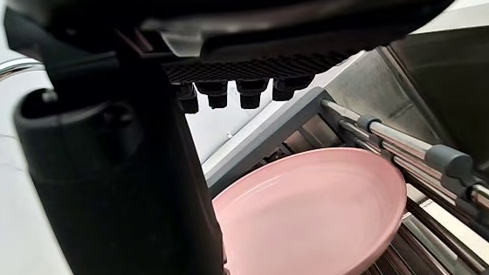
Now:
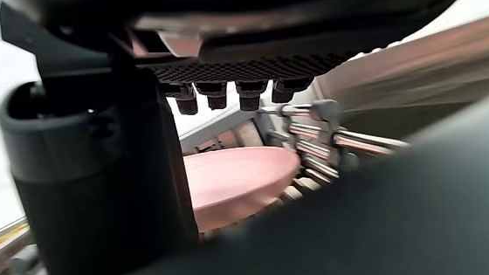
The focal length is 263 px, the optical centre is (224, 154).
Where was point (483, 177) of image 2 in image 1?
out of view
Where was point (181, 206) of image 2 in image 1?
on the gripper
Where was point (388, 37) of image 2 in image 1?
on the gripper
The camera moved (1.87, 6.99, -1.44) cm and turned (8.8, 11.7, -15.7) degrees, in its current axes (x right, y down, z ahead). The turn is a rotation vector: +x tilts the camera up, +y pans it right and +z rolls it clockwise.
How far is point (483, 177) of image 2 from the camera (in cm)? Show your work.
Same point in image 1: out of view, so can't triangulate
Depth ≈ 6.1 cm
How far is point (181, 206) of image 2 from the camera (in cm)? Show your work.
Same point in image 1: it moves with the camera, so can't triangulate
Depth ≈ 6.8 cm
